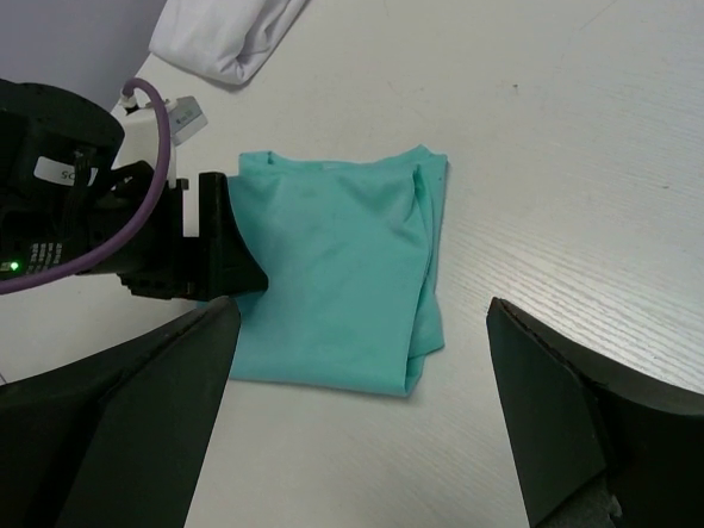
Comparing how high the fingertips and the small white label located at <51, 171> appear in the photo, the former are lower.
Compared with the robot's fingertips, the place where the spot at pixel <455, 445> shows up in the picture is lower.
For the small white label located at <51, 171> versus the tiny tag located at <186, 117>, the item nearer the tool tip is the small white label.
